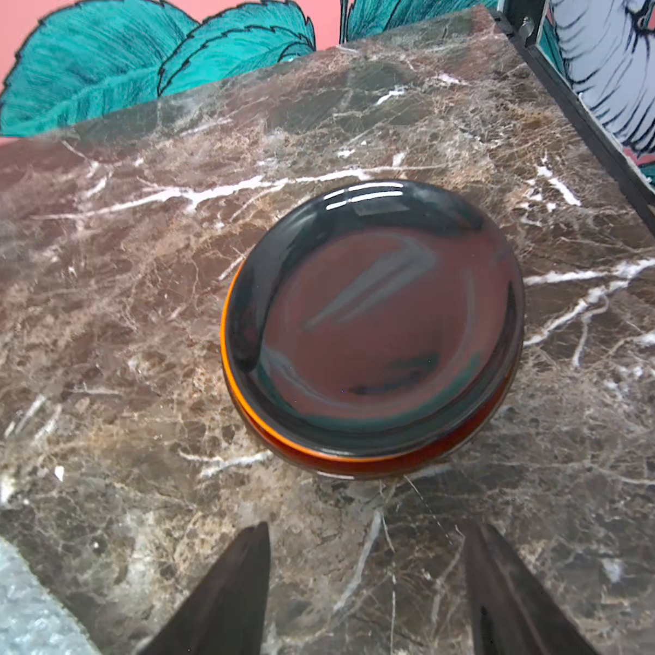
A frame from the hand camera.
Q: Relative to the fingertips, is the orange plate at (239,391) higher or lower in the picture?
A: higher
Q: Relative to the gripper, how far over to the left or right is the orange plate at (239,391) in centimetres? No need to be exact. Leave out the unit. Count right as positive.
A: -6
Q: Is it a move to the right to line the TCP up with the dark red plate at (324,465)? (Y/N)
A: N
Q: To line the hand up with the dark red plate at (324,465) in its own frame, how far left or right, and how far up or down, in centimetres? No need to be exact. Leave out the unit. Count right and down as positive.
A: [-2, 3]
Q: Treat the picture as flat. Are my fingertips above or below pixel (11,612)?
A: above
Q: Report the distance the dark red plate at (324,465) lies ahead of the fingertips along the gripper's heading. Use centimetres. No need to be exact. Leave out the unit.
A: 6
